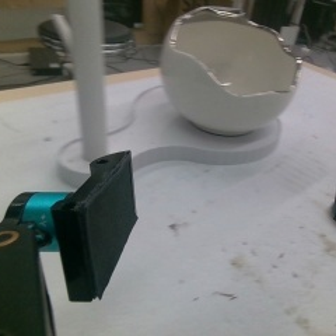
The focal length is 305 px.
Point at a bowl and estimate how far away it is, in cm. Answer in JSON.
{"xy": [230, 69], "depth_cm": 34.6}
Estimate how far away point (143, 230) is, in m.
0.211
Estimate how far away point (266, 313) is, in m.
0.175
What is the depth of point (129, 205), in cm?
9.8
